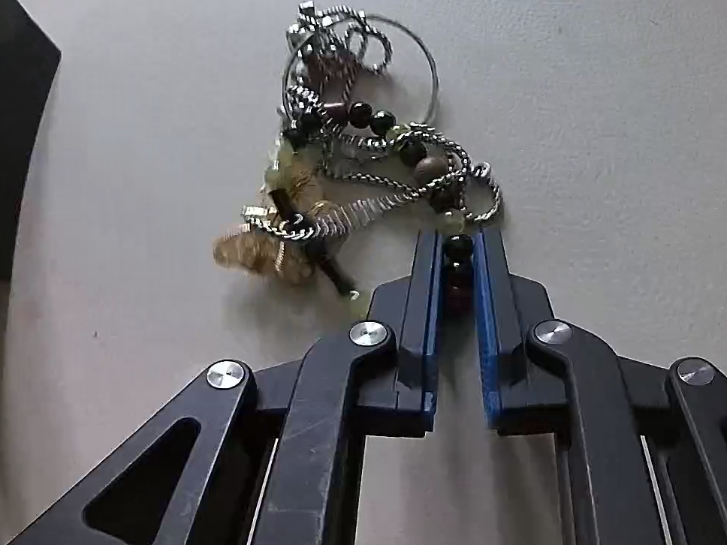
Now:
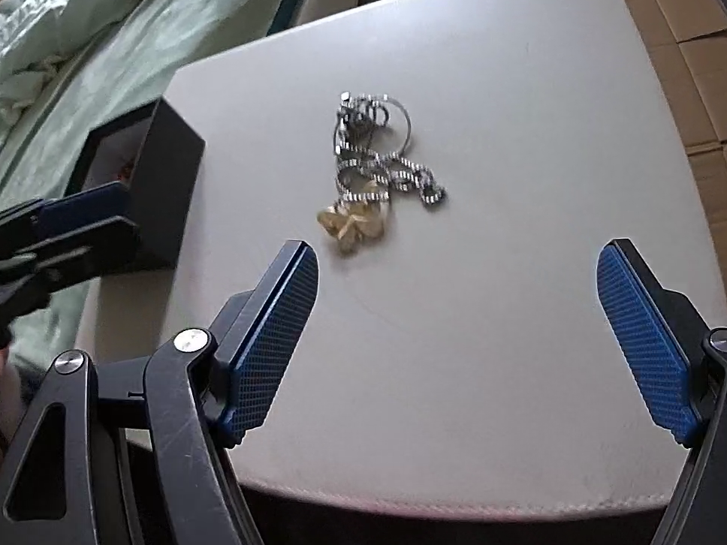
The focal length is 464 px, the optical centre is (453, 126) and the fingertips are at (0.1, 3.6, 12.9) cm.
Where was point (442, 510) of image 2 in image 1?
out of view
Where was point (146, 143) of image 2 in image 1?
out of view
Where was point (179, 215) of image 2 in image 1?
[13, 182]
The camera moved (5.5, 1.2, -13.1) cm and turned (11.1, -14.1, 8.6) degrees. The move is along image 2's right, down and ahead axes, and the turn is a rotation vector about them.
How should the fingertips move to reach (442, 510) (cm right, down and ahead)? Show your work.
In image 1: out of view, so can't triangulate
Depth ~ 13.8 cm
Right of the camera ~ -0.5 cm
Down from the camera ~ 15.4 cm
From the fingertips = (right, down, depth) - fingertips = (-0.5, 15.4, 13.8) - (0.1, 3.6, 12.9) = (-0.6, 11.8, 0.9) cm
Between the fingers? no
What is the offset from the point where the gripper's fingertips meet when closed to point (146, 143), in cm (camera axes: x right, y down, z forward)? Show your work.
In image 1: out of view, so can't triangulate
Depth ~ 27.0 cm
Right of the camera ~ -21.4 cm
Down from the camera ~ 1.2 cm
From the fingertips = (right, down, depth) - fingertips = (-21.4, 1.2, 27.0) - (0.1, 3.6, 12.9) = (-21.5, -2.4, 14.1) cm
Between the fingers? no
